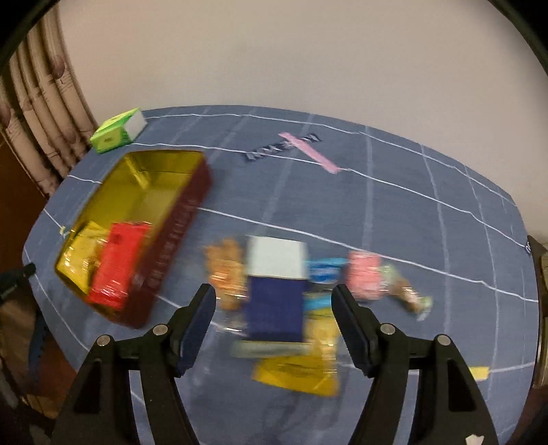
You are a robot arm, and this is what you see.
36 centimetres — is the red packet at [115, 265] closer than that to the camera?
Yes

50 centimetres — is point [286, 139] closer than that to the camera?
Yes

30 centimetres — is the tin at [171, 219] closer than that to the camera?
Yes

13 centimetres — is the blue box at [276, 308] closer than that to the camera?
No

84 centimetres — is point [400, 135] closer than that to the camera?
Yes

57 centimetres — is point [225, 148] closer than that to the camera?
Yes

